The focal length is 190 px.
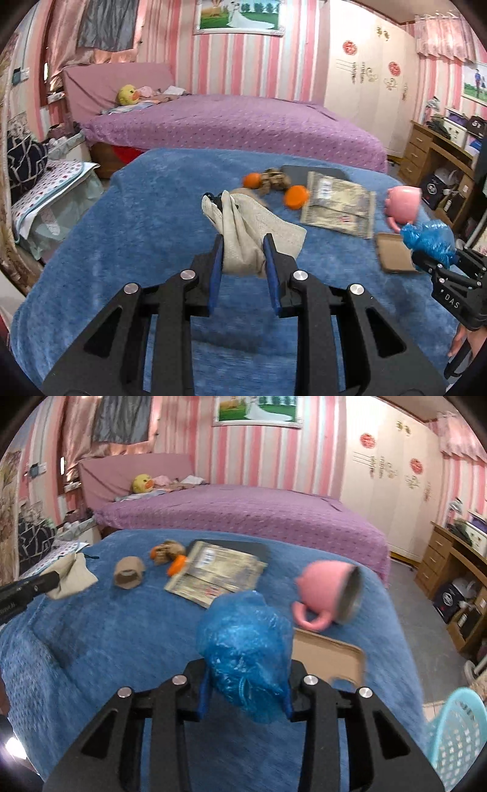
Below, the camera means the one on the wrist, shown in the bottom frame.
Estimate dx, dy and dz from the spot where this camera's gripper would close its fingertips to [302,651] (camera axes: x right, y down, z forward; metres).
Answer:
(0.061, 0.022, 0.057)

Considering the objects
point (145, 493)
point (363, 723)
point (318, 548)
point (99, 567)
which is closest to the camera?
point (363, 723)

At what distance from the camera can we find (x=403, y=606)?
1097 millimetres

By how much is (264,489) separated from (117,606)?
83.14 inches

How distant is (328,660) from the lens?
0.574 ft

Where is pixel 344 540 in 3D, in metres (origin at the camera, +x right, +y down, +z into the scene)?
(0.495, -0.274, 0.803)

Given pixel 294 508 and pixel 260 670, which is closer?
pixel 260 670

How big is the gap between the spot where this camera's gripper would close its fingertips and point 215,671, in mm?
48

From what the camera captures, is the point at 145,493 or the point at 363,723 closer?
the point at 363,723

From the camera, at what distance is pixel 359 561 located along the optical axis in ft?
2.719

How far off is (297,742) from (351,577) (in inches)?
7.84

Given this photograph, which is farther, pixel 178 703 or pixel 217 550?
pixel 217 550

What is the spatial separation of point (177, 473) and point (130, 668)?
2.839m

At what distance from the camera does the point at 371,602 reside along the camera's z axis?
0.250m

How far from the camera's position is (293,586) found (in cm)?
28.5

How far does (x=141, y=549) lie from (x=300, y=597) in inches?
13.59

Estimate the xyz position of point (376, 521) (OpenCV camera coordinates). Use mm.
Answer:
(1639, -913, 1760)

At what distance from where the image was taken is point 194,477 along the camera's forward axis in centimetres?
239.0

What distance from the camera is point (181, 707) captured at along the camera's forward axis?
0.062 m

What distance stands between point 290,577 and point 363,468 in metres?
2.245

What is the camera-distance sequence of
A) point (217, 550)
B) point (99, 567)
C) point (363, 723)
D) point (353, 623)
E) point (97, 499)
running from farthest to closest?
point (97, 499), point (99, 567), point (217, 550), point (353, 623), point (363, 723)

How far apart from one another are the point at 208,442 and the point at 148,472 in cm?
122.6

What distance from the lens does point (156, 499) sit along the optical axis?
1241 millimetres

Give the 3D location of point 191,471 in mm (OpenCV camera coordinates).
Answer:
(-855, -2013, 2449)

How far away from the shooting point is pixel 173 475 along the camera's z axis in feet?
6.813

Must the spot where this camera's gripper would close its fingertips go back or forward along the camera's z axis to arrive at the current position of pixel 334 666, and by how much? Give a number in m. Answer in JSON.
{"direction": "forward", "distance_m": 0.040}

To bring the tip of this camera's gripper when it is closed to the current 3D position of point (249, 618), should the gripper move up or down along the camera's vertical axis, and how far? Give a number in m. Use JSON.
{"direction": "up", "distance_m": 0.025}
